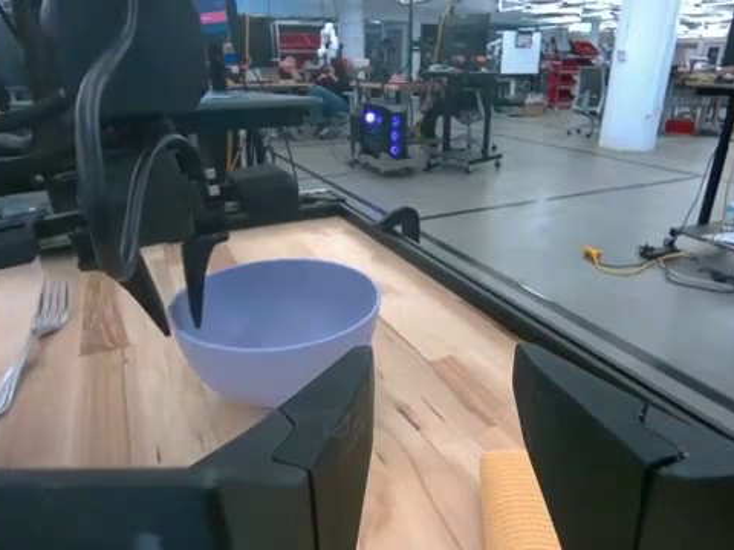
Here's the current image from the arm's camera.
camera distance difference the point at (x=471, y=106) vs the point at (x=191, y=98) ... 471.9 cm
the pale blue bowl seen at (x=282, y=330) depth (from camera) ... 42.4 cm
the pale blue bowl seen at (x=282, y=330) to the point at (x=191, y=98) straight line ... 22.9 cm
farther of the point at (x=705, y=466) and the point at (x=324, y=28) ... the point at (x=324, y=28)
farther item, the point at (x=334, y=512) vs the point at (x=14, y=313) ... the point at (x=14, y=313)
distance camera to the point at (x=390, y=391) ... 38.2 cm
